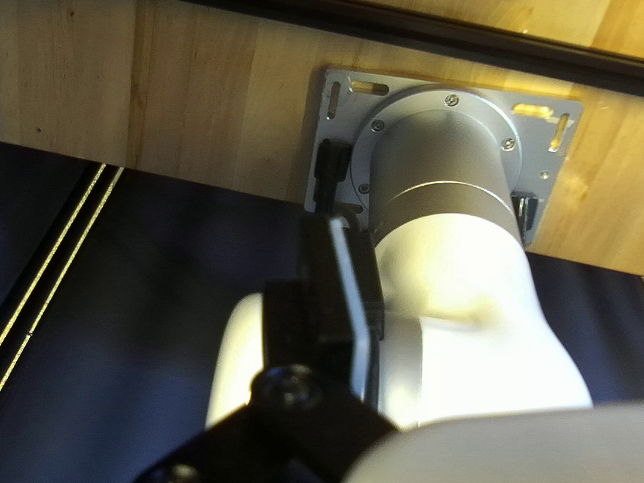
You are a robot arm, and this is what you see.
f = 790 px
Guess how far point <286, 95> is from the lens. Point <286, 95> sits about 58.4 cm away.
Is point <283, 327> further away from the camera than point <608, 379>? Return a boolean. False
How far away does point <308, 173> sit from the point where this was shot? Its depth is about 61.8 cm.
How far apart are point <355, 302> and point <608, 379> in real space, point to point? About 69.2 cm, straight-line.
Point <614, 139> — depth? Looks like 58.9 cm.
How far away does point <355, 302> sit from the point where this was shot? Approximately 11.8 cm.
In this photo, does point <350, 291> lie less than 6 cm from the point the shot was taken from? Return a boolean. False
